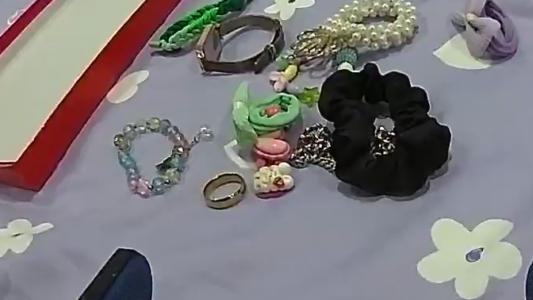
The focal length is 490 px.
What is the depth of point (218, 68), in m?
0.331
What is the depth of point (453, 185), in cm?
22.3
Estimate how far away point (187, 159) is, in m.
0.273
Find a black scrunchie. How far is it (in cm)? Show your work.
Position in the image: (350, 101)
Edge pixels: (330, 143), (431, 117)
Apparent span = sqrt((431 - 330)**2 + (143 - 117)**2) = 104 px
Physical span ~ 5.2 cm
Depth = focal length * physical span / apparent span = 490 * 5.2 / 104 = 24.5 cm
